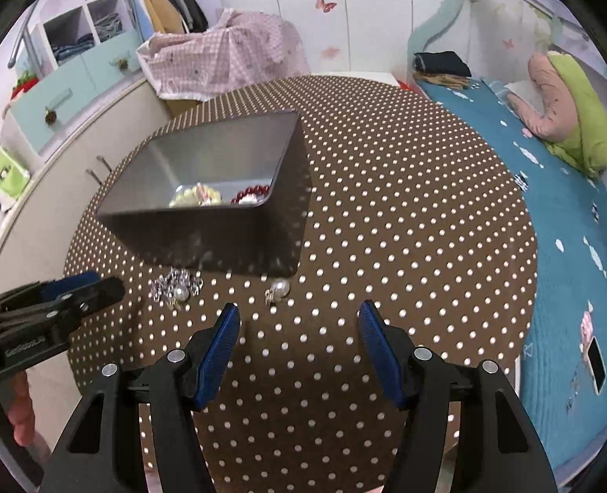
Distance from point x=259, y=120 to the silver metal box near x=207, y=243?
9.7 cm
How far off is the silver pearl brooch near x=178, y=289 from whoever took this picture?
15.3 cm
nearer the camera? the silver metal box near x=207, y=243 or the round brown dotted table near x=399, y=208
The silver metal box
